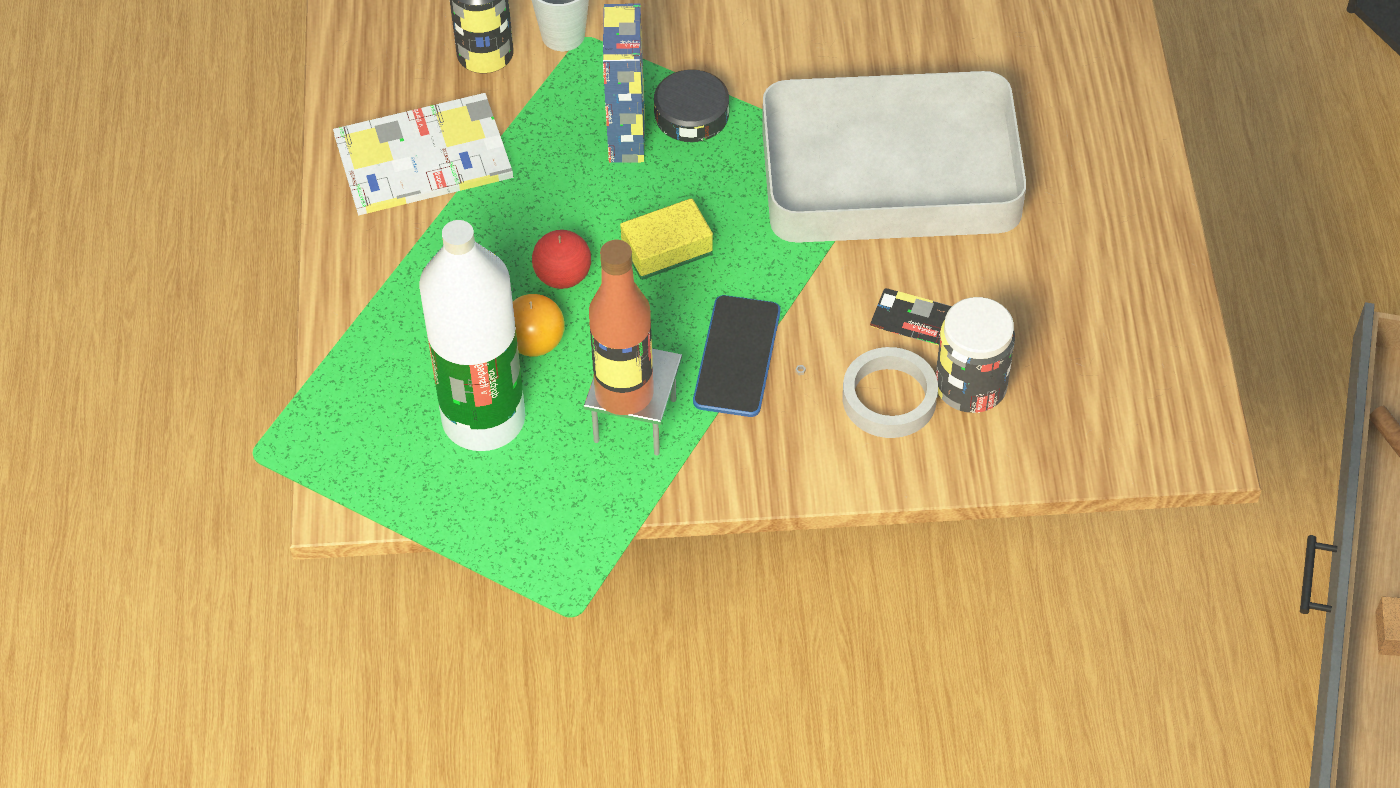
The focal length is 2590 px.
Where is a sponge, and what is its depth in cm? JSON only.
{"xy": [667, 238], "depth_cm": 279.2}
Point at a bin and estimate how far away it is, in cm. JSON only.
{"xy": [892, 156], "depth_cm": 289.9}
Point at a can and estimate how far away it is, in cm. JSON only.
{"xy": [691, 105], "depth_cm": 290.2}
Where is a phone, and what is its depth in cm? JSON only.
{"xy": [737, 356], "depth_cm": 273.9}
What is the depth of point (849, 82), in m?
2.906
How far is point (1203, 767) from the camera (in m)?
3.228
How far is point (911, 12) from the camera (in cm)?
302.9
